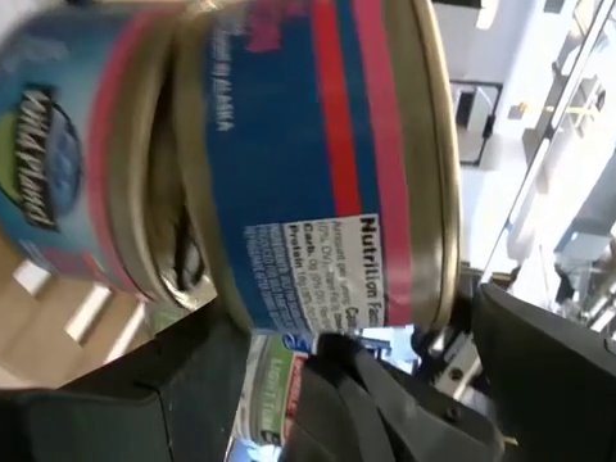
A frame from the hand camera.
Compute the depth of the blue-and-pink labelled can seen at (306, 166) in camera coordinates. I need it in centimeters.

Around 7.2 centimeters.

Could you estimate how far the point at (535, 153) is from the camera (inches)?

Around 142.1 inches.

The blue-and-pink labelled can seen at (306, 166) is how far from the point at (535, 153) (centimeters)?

Around 412.9 centimeters.

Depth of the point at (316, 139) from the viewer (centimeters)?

Around 7.1 centimeters.

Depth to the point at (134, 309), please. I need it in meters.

Around 0.165 meters.

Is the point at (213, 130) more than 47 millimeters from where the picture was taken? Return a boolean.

True

